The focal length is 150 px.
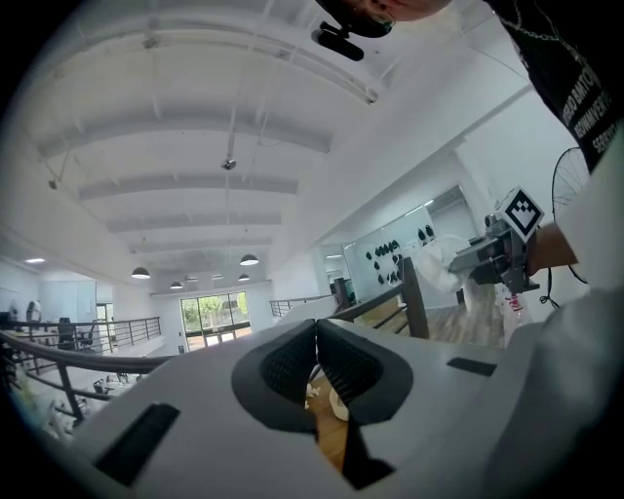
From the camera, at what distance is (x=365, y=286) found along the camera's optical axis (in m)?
4.08

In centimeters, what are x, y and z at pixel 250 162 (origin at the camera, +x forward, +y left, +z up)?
(241.9, 118.3, 162.8)

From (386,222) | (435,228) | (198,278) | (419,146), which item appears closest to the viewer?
(419,146)

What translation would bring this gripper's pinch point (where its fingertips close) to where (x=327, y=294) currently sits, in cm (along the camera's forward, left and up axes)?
(336.4, -33.7, -107.9)

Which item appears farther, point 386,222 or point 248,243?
point 248,243

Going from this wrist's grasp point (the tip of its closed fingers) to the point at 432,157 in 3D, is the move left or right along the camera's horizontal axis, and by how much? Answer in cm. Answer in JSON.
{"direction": "right", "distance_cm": 118.3}

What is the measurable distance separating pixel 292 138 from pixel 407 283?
101.42 inches

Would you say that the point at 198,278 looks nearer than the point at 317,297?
No

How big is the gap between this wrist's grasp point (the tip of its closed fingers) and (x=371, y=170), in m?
2.04

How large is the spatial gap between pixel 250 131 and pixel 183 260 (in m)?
5.50

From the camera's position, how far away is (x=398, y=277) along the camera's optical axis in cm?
325.8

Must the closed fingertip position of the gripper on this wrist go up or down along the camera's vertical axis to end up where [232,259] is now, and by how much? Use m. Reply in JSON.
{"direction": "down", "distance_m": 0.417}

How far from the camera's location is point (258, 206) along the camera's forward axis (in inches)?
150.04

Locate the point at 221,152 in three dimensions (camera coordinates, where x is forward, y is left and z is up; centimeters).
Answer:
(201.7, 155.7, 164.5)

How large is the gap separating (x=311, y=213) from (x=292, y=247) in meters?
1.31

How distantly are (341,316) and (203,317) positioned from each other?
22.989ft

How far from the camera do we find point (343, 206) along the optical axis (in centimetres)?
221.5

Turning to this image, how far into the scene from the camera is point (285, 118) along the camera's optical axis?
1.73 metres

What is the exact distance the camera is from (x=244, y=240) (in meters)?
5.06

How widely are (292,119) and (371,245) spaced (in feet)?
11.10

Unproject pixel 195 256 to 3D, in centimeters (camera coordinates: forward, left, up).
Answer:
(471.1, 444.8, -31.9)

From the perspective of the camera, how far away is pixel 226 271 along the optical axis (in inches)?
221.11

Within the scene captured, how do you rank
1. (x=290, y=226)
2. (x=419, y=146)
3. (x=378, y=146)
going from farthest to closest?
(x=290, y=226) → (x=378, y=146) → (x=419, y=146)

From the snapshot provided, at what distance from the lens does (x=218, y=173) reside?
243.3 cm

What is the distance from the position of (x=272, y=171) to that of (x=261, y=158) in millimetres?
418

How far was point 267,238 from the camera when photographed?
5.54 metres

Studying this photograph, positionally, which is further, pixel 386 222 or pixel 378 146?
pixel 386 222
